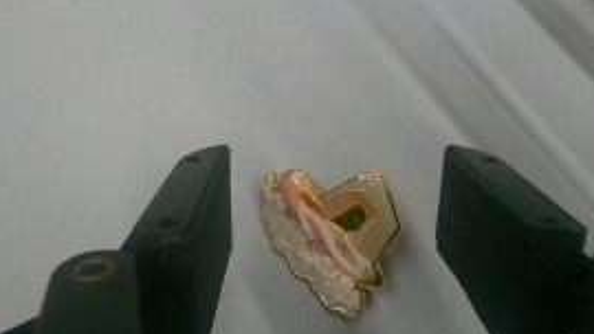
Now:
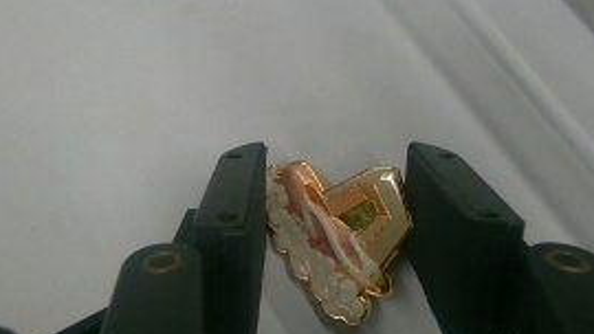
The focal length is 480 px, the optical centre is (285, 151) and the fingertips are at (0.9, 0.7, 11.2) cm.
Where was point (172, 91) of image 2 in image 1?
[183, 106]
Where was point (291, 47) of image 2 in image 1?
[290, 67]
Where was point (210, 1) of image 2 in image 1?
[219, 27]
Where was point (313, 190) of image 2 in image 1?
[308, 196]
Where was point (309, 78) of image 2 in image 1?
[305, 95]
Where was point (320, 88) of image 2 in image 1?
[315, 104]
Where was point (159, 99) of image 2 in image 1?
[171, 114]
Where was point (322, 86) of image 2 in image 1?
[317, 102]
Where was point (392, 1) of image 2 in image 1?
[383, 26]
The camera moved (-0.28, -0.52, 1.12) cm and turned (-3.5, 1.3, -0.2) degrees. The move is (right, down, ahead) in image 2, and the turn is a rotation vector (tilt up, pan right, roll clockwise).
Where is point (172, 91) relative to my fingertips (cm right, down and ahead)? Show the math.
Match in image 1: (183, 106)
Lens distortion: small
Corrected for the turn = (183, 106) rotated by (3.5, -1.3, 0.2) degrees = (171, 76)
Shift in y = 76 - 91 = -15 px
Pixels from centre = 76 - 151 = -75 px
Depth = (focal length * move down - pixels from centre * move ahead) / shift = (480 * (-0.52) - (-75) * 1.12) / (-15) = (-249.6 - (-84)) / (-15) = -165.6 / (-15) = 11.0 cm
Right of the camera = (x - centre x) * depth / focal length = (172 - 285) * 11.0 / 480 = -2.6 cm
Down from the camera = (y - centre y) * depth / focal length = (91 - 151) * 11.0 / 480 = -1.4 cm
From the fingertips = (right, down, depth) - fingertips = (-2.6, -1.4, 11.0) - (0.9, 0.7, 11.2) = (-3.5, -2.1, -0.2) cm
Between the fingers? no
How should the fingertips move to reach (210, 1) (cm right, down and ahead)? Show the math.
Match in image 1: (219, 27)
Lens distortion: small
Corrected for the turn = (219, 27) rotated by (3.5, -1.3, 0.2) degrees = (207, -6)
Shift in y = -6 - 1 = -7 px, too small to triangulate
Depth by eye ≈ 12.5 cm
Right of the camera = (x - centre x) * depth / focal length = (210 - 285) * 12.5 / 480 = -2.0 cm
Down from the camera = (y - centre y) * depth / focal length = (1 - 151) * 12.5 / 480 = -3.9 cm
From the fingertips = (right, down, depth) - fingertips = (-2.0, -3.9, 12.5) - (0.9, 0.7, 11.2) = (-2.9, -4.6, 1.3) cm
Between the fingers? no
